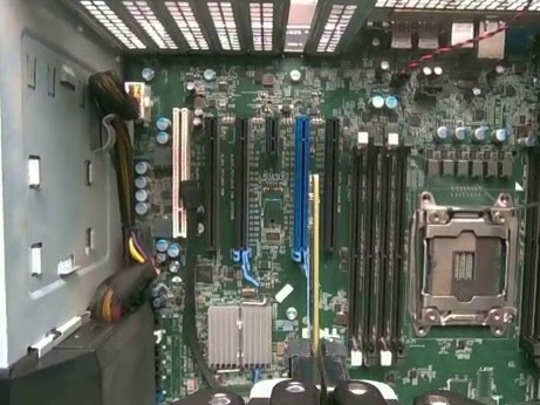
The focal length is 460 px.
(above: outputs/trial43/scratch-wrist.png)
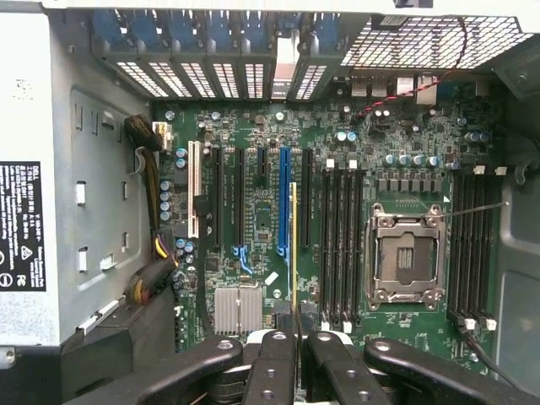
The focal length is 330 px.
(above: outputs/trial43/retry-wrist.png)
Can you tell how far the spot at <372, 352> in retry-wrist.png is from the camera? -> 3.9 inches
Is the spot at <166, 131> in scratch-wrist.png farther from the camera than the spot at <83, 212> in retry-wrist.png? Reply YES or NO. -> YES
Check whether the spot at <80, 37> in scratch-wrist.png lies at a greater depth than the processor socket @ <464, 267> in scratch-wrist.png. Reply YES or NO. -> NO
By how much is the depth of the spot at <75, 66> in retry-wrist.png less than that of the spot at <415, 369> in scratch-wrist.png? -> 5.9 inches
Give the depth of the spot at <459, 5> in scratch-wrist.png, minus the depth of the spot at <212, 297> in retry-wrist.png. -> -1.7 inches
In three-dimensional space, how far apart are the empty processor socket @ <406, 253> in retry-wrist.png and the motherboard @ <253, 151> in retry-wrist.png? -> 6.8 inches
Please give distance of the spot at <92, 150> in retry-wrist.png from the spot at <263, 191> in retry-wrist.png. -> 5.9 inches
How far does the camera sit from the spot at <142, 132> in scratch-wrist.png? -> 12.5 inches
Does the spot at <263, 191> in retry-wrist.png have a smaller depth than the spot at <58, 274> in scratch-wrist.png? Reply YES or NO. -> NO
